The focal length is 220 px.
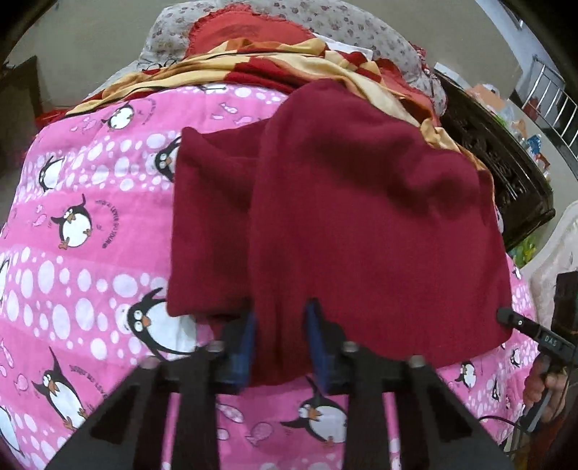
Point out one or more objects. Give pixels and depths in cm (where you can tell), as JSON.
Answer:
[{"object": "pink penguin-print quilt", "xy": [72, 260]}, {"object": "dark red knit garment", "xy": [361, 217], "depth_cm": 15.5}, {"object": "red-and-yellow checked blanket", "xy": [289, 62], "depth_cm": 26.0}]

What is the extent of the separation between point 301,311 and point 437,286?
126 mm

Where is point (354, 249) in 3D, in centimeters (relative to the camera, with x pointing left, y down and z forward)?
(-5.3, 0.1, 14.9)

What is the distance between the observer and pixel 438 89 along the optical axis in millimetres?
666

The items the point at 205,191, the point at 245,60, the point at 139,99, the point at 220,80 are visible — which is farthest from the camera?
the point at 245,60

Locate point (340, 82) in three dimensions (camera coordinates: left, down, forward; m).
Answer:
(-0.083, -0.220, 0.228)

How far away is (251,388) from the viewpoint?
0.408ft

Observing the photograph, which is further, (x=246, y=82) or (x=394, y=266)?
(x=246, y=82)

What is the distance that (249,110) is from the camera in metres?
0.206

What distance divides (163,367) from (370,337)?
129 mm

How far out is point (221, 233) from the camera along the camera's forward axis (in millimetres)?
139

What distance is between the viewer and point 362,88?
0.230m

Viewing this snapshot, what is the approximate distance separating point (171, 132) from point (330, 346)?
0.214 meters

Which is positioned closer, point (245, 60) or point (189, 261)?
point (189, 261)

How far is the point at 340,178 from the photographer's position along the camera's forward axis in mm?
153

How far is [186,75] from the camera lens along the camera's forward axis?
0.654ft

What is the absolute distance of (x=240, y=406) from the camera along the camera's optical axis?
0.116m

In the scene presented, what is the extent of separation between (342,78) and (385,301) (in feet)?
0.910
